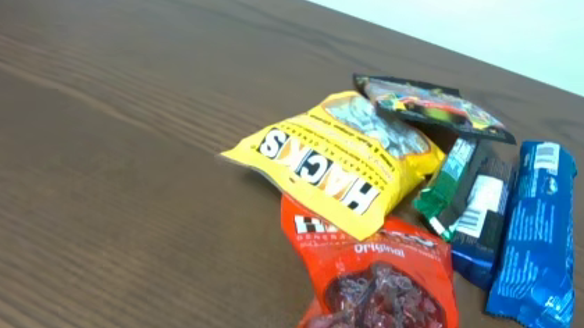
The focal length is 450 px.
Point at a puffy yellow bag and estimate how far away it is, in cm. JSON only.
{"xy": [345, 157], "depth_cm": 28.9}
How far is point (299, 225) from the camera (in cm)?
26.2
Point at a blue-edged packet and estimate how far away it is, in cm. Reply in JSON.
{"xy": [534, 292], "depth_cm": 27.4}
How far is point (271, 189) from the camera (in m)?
0.332
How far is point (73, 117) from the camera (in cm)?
34.6
